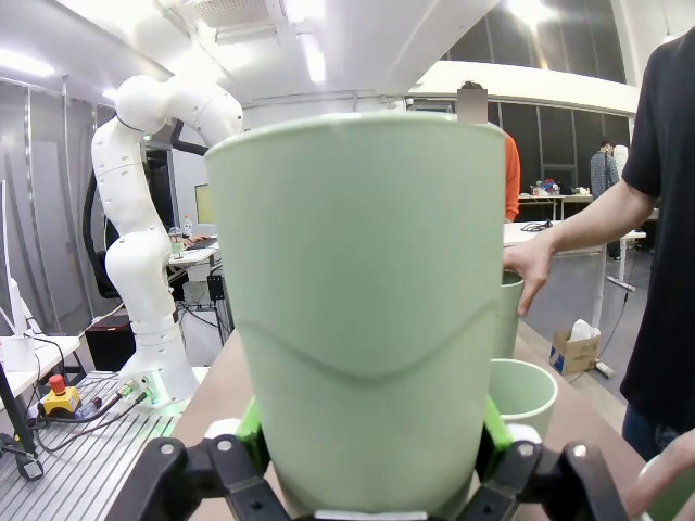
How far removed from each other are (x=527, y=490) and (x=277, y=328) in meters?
0.08

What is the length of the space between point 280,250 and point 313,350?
0.067 ft

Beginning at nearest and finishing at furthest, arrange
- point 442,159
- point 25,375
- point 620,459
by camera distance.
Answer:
point 442,159, point 620,459, point 25,375

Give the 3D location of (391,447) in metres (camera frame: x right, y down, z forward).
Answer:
(0.012, 0.039, 0.081)

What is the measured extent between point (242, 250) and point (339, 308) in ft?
0.07

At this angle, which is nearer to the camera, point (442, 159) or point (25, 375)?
point (442, 159)

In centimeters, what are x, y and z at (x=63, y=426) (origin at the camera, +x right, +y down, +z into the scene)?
(-65.7, 37.2, 73.9)

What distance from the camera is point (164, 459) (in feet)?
0.29

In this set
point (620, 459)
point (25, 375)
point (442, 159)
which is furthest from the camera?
point (25, 375)

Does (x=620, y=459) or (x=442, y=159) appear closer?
(x=442, y=159)

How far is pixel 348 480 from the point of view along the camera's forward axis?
8.5 centimetres

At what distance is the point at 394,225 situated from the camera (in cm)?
6.7

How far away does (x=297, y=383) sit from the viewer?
0.08 m

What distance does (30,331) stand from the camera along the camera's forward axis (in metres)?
0.85

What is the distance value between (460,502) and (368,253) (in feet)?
0.27

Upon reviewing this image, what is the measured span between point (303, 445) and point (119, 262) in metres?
0.91

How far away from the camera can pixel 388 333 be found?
73mm

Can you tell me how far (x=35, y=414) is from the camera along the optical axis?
72.3 cm

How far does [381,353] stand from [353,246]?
22 mm

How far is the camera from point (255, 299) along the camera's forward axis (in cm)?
7.9

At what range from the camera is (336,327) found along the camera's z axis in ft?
0.24

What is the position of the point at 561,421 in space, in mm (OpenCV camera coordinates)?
(262, 177, 390)
